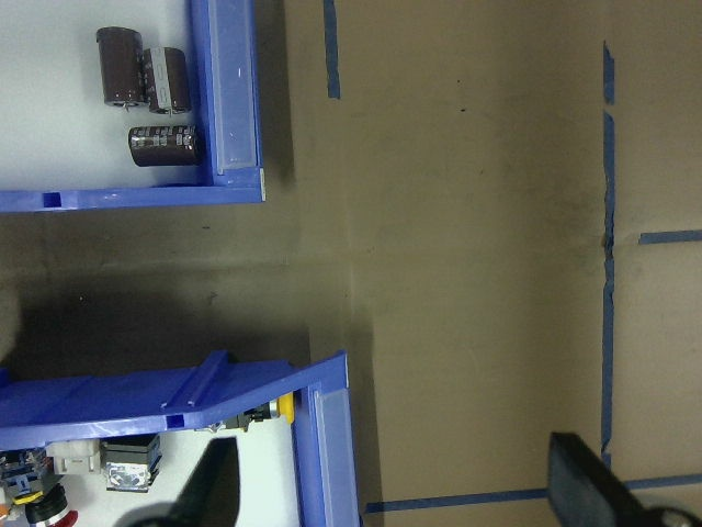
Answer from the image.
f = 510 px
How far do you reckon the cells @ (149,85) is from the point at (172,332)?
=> 20.4 centimetres
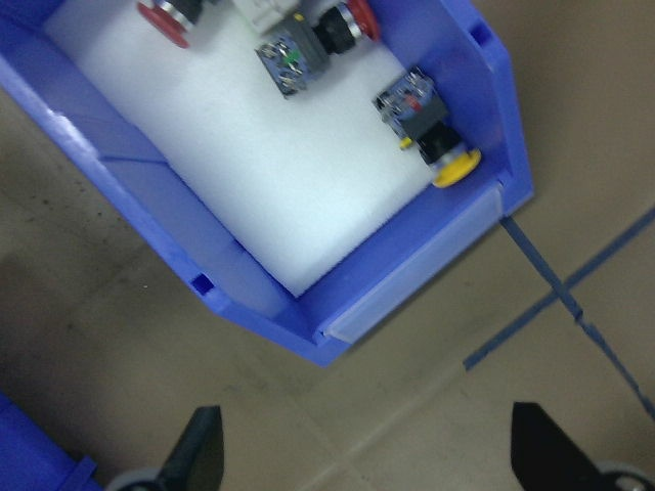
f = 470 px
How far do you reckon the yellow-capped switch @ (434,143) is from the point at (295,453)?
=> 28.5 centimetres
